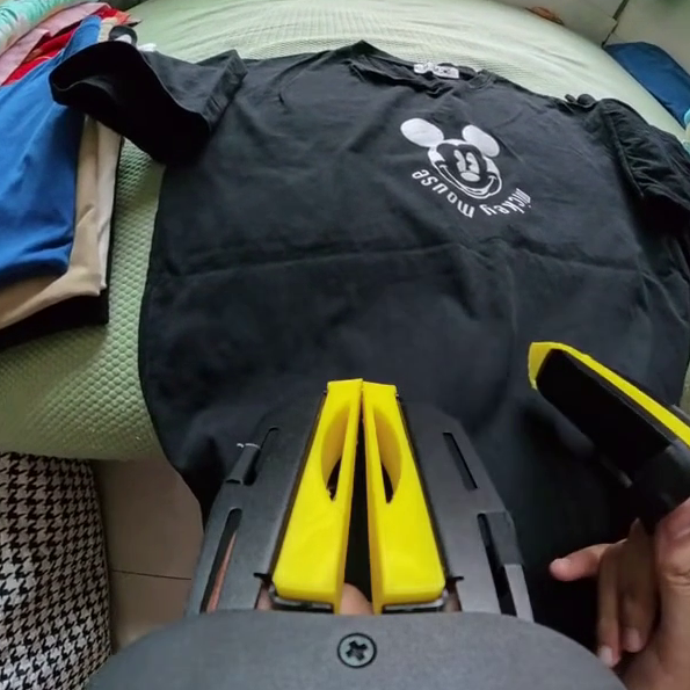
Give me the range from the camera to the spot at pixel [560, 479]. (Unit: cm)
16.4 centimeters from the camera.
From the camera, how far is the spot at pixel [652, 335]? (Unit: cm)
Looks like 21.0 centimeters.
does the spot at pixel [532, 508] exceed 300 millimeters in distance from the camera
no
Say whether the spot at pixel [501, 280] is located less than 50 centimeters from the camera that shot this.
yes
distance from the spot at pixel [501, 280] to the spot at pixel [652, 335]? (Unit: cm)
Roughly 16.3 centimeters in a straight line.
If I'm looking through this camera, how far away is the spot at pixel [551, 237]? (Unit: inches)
Its depth is about 9.4 inches.
